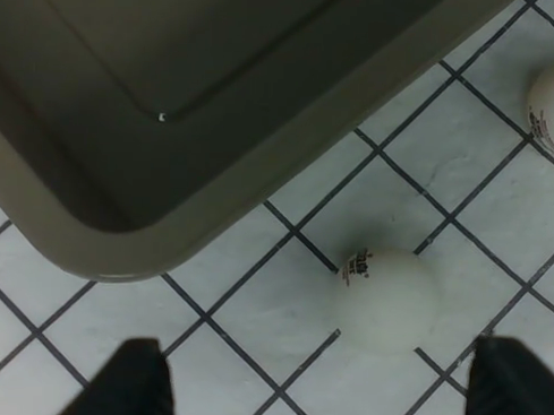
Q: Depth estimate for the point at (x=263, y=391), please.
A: 15 inches
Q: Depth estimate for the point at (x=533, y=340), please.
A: 15 inches
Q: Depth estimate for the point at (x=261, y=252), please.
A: 16 inches
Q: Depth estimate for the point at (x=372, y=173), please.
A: 16 inches
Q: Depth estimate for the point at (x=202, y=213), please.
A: 12 inches
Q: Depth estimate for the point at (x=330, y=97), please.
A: 13 inches
